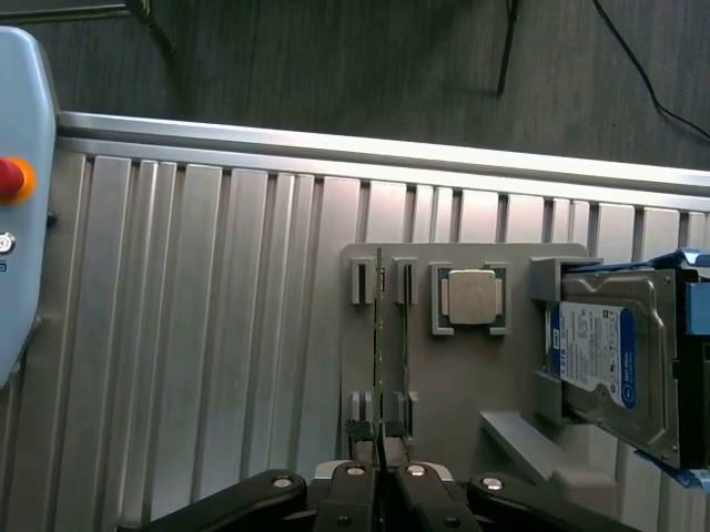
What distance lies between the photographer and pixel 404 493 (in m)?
0.10

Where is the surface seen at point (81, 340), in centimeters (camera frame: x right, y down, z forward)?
(-23.1, 5.9, 36.7)

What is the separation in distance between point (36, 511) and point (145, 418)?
11.6cm

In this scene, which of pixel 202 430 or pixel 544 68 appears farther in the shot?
pixel 544 68

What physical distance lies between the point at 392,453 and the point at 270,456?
273mm

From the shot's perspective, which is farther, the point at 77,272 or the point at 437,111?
the point at 437,111

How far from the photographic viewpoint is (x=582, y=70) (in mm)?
1277

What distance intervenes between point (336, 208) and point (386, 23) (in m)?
1.12

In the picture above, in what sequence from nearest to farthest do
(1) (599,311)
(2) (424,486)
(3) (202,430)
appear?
(2) (424,486) < (1) (599,311) < (3) (202,430)

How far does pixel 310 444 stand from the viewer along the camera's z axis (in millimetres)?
365

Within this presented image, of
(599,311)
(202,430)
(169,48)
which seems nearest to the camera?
(599,311)

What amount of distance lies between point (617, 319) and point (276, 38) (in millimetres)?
1271

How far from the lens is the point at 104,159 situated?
37.3 centimetres

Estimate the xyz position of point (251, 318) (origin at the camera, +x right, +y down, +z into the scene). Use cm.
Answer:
(-8.7, 4.0, 36.9)

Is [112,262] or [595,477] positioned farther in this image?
[112,262]

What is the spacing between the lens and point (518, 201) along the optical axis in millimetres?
379

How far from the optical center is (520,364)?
1.204ft

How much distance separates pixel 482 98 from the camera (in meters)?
1.26

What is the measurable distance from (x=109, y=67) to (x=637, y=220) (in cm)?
138.6

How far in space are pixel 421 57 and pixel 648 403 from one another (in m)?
1.24

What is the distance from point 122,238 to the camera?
14.58 inches

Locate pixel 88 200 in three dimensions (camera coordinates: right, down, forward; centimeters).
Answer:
(-23.2, -6.2, 37.7)

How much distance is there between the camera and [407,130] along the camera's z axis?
1.25 meters
